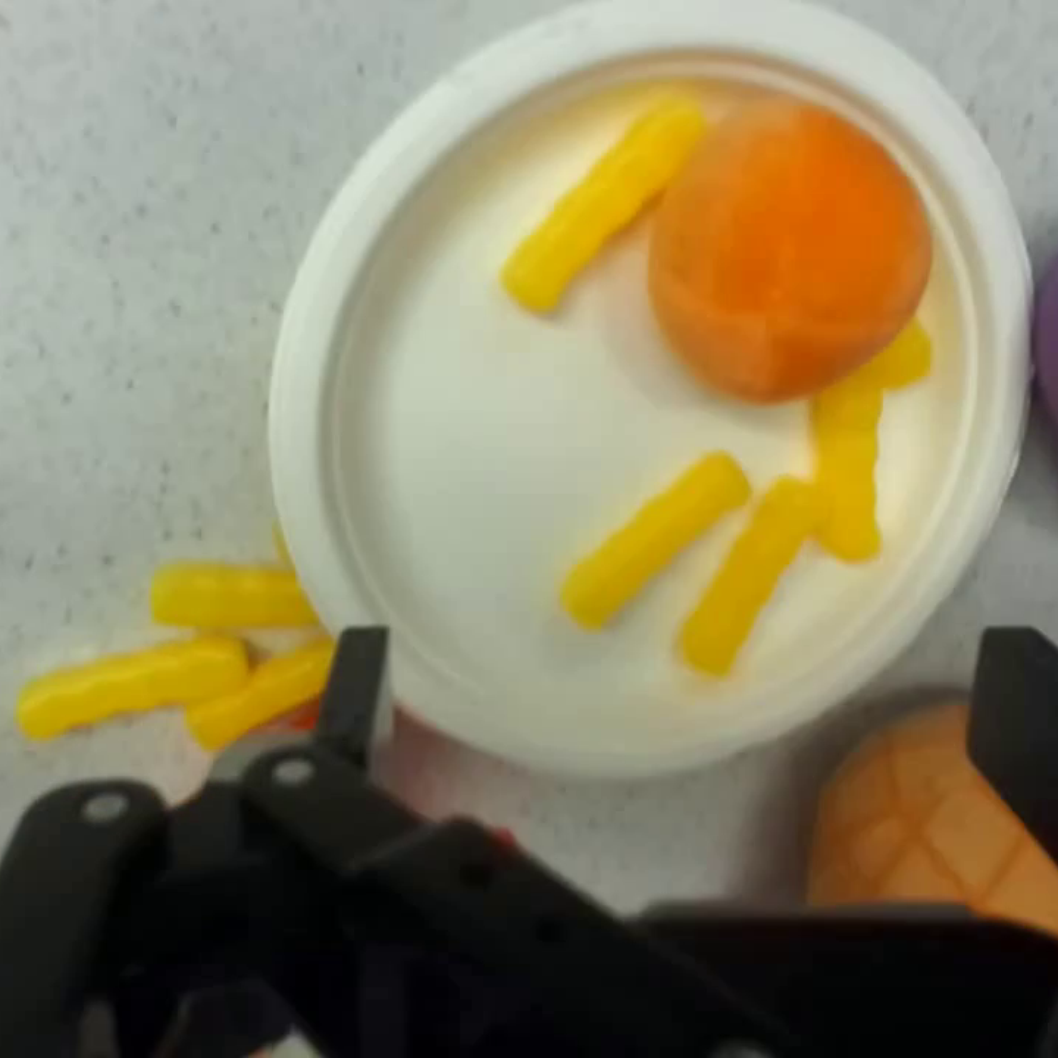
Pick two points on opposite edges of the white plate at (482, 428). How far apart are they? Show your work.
Real size ~ 17.2 cm
Opposite edges: (272, 387), (1026, 387)
Size in the image = 1026 - 272 = 754 px
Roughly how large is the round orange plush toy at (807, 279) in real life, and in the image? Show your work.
Real size ~ 5.1 cm
Opposite edges: (694, 154), (875, 353)
Size in the image = sqrt((875 - 694)**2 + (353 - 154)**2) = 269 px
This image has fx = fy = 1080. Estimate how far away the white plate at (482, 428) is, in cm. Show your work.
Distance from the camera = focal length * real size / size in the image = 1080 * 17.2 / 754 = 24.6 cm
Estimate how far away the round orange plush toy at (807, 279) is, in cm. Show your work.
Distance from the camera = focal length * real size / size in the image = 1080 * 5.1 / 269 = 20.5 cm
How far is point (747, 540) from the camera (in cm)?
26.3
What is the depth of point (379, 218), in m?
0.21
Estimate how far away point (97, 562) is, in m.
0.25
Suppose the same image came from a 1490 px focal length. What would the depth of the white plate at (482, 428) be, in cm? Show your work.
Distance from the camera = focal length * real size / size in the image = 1490 * 17.2 / 754 = 34.0 cm
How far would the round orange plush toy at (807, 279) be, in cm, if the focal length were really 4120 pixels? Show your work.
Distance from the camera = focal length * real size / size in the image = 4120 * 5.1 / 269 = 78.1 cm
